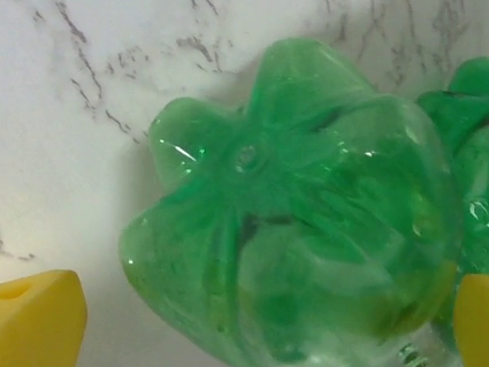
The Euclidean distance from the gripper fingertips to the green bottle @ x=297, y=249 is 0.9 in.
